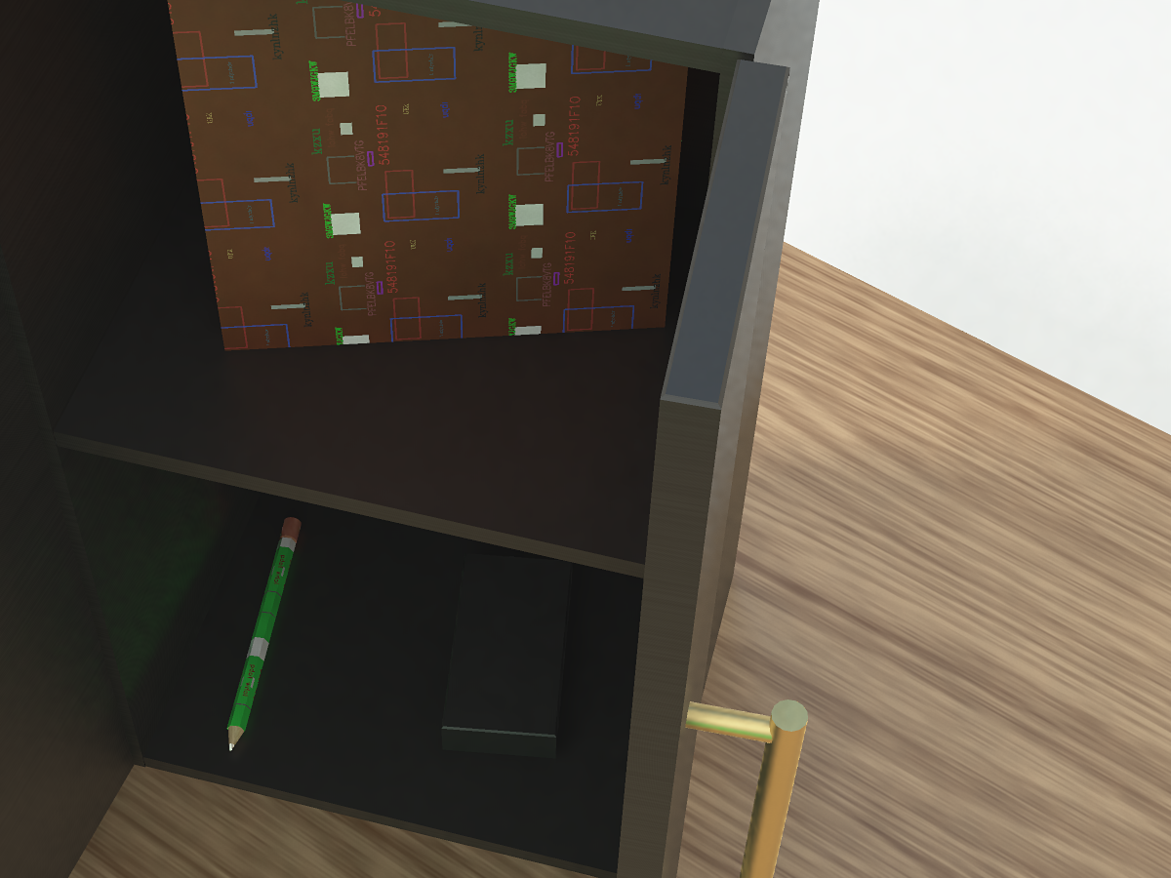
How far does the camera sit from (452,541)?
1.02 meters

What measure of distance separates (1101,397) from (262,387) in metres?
1.39

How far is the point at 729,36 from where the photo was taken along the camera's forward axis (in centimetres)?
54.0

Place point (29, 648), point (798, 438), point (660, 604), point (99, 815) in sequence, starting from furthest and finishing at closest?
point (798, 438)
point (99, 815)
point (29, 648)
point (660, 604)

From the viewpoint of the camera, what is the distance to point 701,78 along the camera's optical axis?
30.76 inches

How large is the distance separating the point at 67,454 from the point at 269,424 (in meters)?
0.08

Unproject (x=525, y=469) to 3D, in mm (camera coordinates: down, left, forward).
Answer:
(11, 22, 750)

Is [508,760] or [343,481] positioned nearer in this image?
[343,481]

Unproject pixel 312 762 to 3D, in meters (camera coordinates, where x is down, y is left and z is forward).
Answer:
(0.148, 0.125, 0.941)

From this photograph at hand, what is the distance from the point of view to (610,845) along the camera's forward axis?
920 mm

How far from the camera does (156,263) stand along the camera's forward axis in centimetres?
80.8

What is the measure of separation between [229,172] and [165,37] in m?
0.10

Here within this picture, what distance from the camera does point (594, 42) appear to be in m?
0.55

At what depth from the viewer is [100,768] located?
35.70 inches

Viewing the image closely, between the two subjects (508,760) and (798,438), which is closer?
(508,760)

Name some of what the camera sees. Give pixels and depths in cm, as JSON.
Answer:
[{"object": "pencil", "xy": [262, 630], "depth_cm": 97.5}]

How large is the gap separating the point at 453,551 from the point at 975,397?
296 mm

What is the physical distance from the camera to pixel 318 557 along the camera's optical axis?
1012 mm
